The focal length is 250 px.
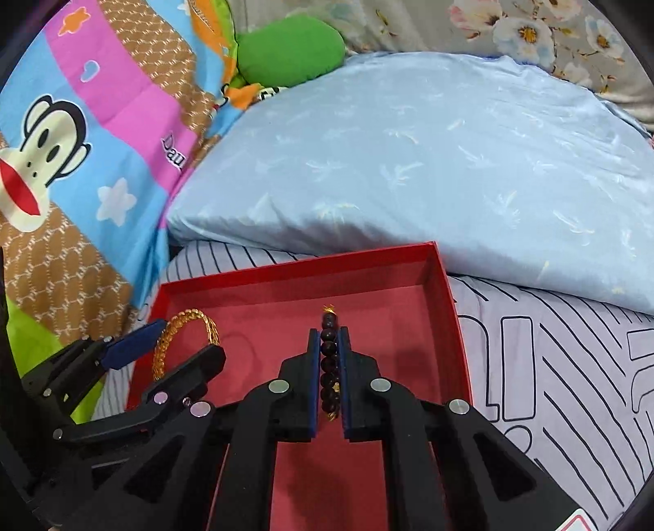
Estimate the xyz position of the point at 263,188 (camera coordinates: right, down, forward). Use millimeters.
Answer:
(-70, -93, 256)

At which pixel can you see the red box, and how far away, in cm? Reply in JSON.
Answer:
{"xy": [445, 310], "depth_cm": 14.3}

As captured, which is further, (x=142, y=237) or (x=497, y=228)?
(x=142, y=237)

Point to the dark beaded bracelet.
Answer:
(329, 360)

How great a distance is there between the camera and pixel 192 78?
31.3 cm

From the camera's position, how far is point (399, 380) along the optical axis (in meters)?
0.151

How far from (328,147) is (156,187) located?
25.5 cm

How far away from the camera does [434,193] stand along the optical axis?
0.196 m

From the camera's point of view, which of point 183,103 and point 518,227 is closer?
point 518,227

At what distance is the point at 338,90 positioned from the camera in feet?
1.407

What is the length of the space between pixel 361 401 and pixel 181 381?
81mm

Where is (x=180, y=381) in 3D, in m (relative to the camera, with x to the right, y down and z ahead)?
(-0.067, 0.049, 0.094)

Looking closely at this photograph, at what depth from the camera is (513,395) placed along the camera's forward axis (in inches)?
4.74

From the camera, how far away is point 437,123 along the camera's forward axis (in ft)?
0.866

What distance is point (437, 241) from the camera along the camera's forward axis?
17.2cm

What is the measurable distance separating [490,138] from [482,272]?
0.623 feet

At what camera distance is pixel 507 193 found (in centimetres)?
17.7

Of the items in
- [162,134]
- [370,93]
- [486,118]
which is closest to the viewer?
[486,118]

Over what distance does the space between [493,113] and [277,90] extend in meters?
0.566
